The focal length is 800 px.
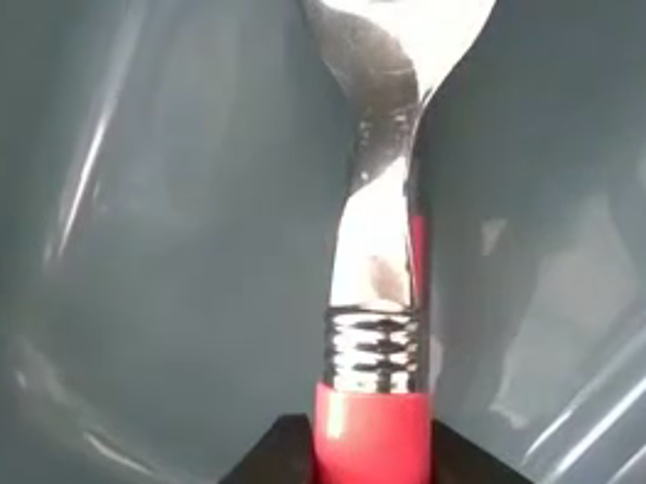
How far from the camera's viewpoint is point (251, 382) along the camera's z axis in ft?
0.531

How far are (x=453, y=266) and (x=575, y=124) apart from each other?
0.103 ft

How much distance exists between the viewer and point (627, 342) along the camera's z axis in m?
0.139

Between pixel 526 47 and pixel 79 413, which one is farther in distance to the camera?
pixel 79 413

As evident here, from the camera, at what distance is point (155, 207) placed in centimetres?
15.2

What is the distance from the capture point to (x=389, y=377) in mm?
85

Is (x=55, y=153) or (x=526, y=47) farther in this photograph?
(x=55, y=153)

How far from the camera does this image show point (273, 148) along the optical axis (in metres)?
0.142

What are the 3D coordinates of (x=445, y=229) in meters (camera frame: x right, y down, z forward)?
(0.021, -0.002, 0.140)

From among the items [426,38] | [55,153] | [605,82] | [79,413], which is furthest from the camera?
[79,413]

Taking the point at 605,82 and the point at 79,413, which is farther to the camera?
the point at 79,413

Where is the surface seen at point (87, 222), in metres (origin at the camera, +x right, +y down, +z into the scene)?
(-0.047, -0.004, 0.156)

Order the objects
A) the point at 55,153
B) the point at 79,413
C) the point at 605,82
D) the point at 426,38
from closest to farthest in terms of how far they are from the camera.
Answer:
the point at 426,38
the point at 605,82
the point at 55,153
the point at 79,413

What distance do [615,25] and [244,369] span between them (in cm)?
9.2

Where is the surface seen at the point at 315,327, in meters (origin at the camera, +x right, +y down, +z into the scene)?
(-0.002, 0.017, 0.153)

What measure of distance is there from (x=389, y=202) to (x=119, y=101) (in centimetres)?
7.4

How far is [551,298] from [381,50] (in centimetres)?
6.8

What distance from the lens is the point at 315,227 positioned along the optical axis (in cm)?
14.5

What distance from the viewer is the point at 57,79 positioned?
13.9 centimetres

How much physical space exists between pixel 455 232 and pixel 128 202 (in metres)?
0.062

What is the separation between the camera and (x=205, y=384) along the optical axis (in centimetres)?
16.6

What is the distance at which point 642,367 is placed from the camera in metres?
0.138

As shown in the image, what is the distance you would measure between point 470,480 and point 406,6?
0.051 m
